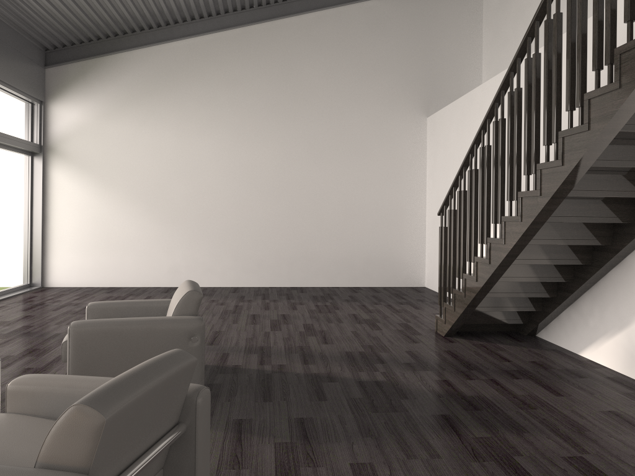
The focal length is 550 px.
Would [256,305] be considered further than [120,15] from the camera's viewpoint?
No

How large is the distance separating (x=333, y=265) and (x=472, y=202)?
4.91 metres

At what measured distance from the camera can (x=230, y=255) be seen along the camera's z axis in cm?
943

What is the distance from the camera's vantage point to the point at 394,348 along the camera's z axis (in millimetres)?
5127

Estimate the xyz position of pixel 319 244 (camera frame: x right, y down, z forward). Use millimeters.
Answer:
(38, 484, 9574)

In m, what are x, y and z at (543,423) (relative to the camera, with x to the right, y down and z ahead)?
(1.34, 1.23, 3.27)

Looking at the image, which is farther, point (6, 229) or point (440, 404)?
point (6, 229)

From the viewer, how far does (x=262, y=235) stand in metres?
9.48

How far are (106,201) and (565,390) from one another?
7.68 metres

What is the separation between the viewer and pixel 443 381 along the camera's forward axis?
13.4 ft

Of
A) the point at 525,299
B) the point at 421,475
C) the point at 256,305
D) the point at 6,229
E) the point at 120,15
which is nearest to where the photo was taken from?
the point at 421,475

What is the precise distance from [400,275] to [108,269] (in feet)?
16.4

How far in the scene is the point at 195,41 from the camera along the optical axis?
9.38 m

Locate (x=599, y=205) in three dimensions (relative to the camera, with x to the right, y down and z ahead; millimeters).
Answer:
(2061, -82, 4009)

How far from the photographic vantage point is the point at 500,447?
115 inches

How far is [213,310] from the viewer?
7.08 m

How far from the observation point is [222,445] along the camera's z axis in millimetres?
2907

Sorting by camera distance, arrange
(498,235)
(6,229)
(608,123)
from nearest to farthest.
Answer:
(608,123) < (498,235) < (6,229)

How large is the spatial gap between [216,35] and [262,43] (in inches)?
31.1

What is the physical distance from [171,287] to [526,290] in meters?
6.11

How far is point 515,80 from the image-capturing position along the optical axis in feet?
20.6

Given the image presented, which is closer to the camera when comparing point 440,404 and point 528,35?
point 440,404

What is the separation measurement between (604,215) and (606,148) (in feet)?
2.52
